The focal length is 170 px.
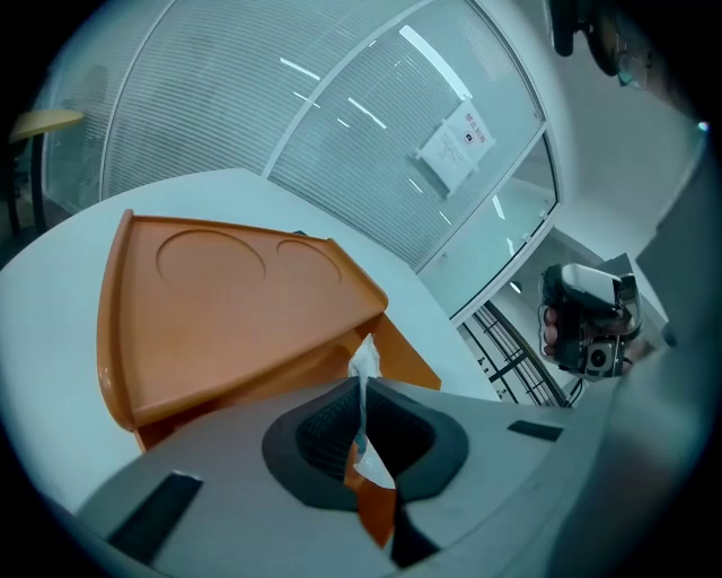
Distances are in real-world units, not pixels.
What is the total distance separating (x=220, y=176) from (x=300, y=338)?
0.570m

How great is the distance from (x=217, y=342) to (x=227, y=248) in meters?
0.087

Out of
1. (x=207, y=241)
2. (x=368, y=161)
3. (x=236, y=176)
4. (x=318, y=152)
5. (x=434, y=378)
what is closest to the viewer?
(x=207, y=241)

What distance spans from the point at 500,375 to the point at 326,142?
2.186m

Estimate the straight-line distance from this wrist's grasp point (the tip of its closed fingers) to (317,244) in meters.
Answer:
0.187

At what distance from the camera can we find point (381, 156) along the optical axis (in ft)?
2.228

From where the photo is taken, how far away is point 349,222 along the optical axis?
859mm

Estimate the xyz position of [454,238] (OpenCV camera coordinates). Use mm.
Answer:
(625, -337, 1035)

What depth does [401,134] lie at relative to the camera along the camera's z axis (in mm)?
623

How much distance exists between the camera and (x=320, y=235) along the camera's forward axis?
468mm

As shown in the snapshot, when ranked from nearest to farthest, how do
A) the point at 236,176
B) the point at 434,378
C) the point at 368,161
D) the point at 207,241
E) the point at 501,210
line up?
the point at 207,241 → the point at 434,378 → the point at 236,176 → the point at 368,161 → the point at 501,210

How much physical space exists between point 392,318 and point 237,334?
1.021 ft

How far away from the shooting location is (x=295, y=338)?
0.351 feet

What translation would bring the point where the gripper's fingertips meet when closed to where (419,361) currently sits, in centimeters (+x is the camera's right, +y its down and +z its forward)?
(6.7, 4.1, 9.4)

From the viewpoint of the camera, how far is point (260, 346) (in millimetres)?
88

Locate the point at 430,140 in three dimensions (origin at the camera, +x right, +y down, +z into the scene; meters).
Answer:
(0.343, -0.733, 0.647)

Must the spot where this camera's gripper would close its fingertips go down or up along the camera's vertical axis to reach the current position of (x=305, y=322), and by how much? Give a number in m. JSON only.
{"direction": "up", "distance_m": 0.028}

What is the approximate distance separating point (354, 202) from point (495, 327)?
217.5 centimetres

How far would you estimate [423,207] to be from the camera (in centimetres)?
88.0

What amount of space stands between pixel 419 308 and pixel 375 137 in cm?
76.5

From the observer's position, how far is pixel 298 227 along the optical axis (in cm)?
41.8

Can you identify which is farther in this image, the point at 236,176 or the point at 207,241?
the point at 236,176

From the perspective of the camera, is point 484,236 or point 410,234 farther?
point 484,236

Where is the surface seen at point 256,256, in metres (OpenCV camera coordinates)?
(-0.095, -0.029, 0.139)

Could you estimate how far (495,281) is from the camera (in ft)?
4.883

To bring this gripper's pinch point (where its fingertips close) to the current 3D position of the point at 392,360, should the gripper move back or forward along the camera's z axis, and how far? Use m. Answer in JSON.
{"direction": "forward", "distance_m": 0.109}

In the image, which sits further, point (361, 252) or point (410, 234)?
point (410, 234)
